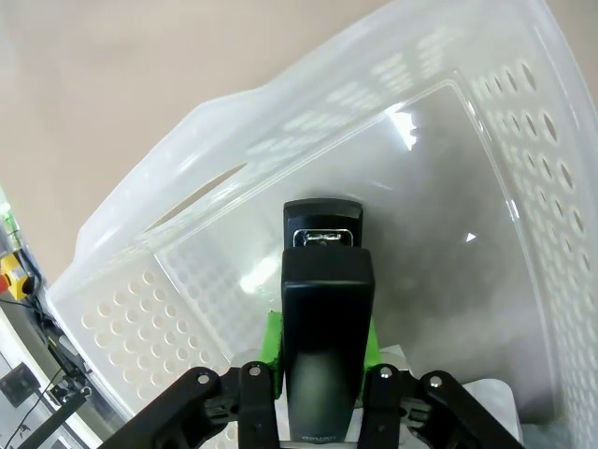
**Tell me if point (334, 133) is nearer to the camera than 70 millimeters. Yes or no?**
no

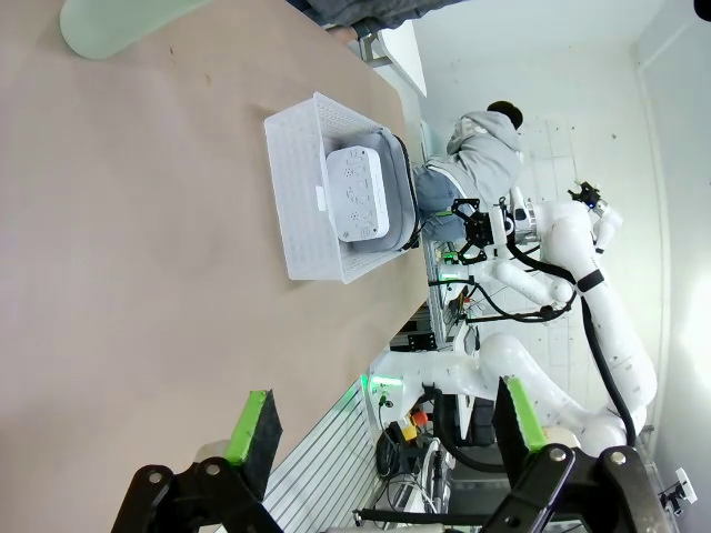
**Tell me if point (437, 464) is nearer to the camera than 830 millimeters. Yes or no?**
no

